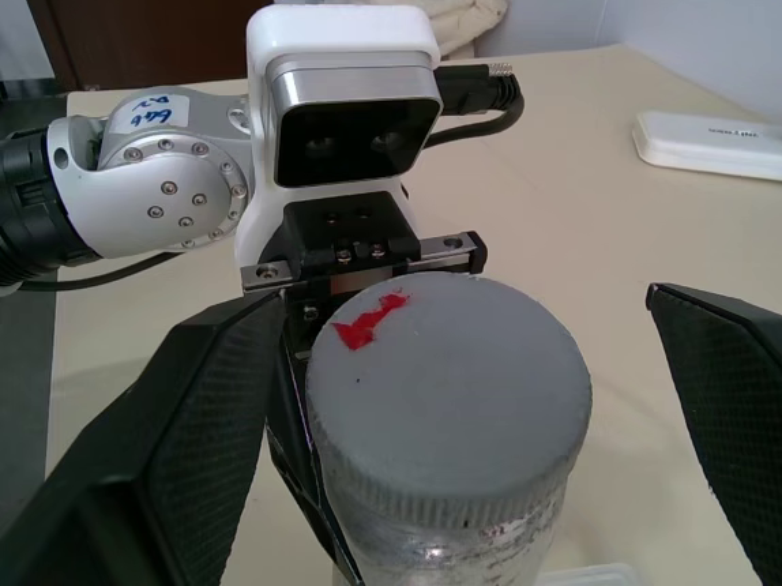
I'd like the distance from the camera to the grey lid at 451,374.
0.091 m
What width must the gripper clear to close on the grey lid at 451,374?
0.047 m
